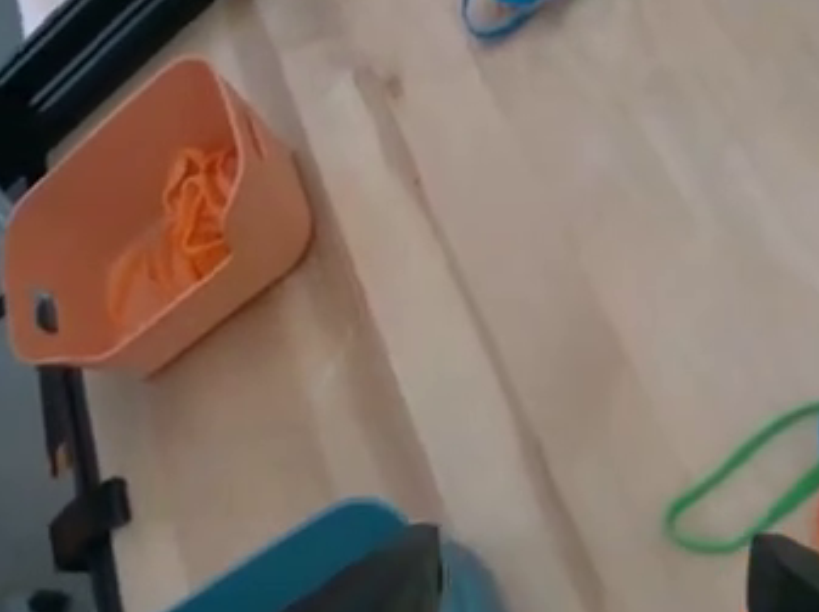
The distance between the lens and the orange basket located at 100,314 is 42.3 cm.
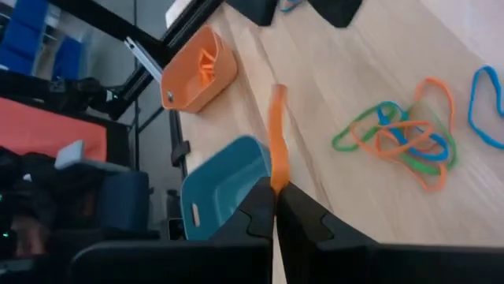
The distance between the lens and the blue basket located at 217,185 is 39.8 cm.
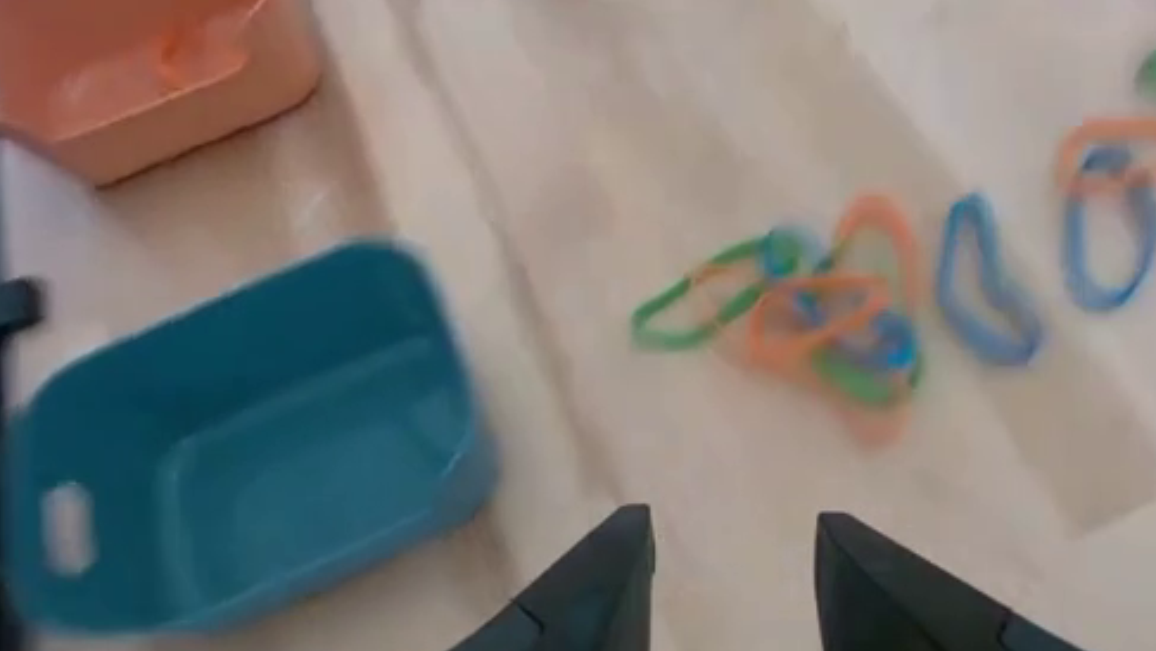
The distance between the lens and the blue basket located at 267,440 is 31.4 cm.
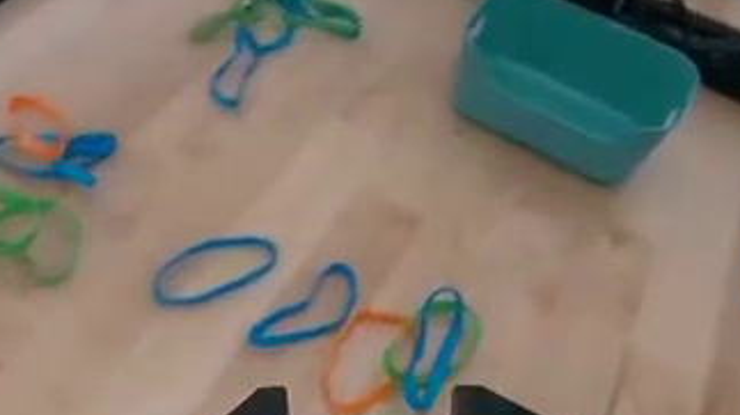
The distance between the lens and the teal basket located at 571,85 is 56.3 cm.
